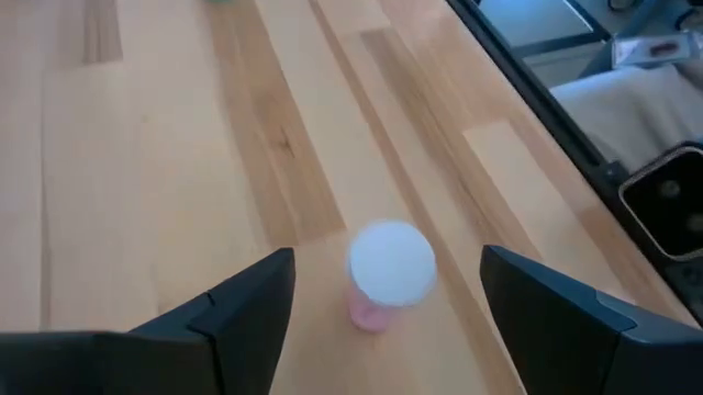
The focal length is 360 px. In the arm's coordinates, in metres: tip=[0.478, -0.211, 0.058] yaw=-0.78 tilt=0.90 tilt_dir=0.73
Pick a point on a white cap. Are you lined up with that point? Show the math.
White cap: pixel (391, 256)
Where the gripper would land if lowered straight down: (388, 262)
Offset right in the picture ≈ 0.001 m
Offset up in the picture ≈ 0.002 m
Picture right, in the arm's axes = (cos(yaw), sin(yaw)) = (cos(-0.78), sin(-0.78)) = (0.711, -0.703)
Picture up, in the arm's axes = (-sin(yaw), cos(yaw)) = (0.703, 0.711)
Move = offset right × picture right + offset up × picture up = 0.001 × (0.711, -0.703) + 0.002 × (0.703, 0.711) = (0.002, 0.001) m
Goal = tip + move = (0.478, -0.211) + (0.002, 0.001) = (0.480, -0.210) m
Length of the move = √(0.002² + 0.001²) = 0.002 m
Lined up (within 0.02 m)? 0.002 < 0.02, so yes
